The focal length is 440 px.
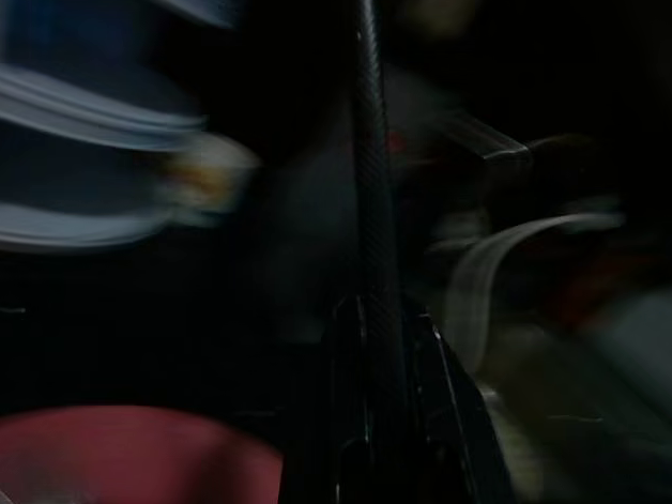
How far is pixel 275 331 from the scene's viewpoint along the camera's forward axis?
0.39m

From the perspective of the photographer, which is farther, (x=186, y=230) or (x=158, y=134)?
(x=186, y=230)

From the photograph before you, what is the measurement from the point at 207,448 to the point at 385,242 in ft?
0.63

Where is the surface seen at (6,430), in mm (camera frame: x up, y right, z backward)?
(-77, -141, -188)

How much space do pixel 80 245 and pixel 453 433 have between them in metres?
0.35

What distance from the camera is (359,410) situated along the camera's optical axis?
0.07 metres

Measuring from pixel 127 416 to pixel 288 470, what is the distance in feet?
0.60

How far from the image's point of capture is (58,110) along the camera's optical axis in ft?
0.89

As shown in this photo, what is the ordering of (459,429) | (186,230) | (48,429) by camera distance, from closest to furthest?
(459,429) → (48,429) → (186,230)

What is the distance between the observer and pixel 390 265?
7.6cm

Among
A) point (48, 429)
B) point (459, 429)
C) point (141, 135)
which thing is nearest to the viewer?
point (459, 429)

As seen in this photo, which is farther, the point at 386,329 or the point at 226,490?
the point at 226,490

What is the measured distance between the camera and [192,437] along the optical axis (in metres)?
0.22

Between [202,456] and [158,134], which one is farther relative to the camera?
[158,134]

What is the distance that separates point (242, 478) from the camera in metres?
0.22

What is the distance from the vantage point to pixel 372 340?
7.4 centimetres

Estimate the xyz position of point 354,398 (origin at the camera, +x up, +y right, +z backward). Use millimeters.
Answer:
(-24, 3, -71)

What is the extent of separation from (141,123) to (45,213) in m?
0.10

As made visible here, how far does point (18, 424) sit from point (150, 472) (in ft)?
0.20

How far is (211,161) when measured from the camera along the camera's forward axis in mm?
440

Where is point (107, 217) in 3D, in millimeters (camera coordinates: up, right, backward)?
(30, -196, -374)

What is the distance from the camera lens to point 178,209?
0.45 m
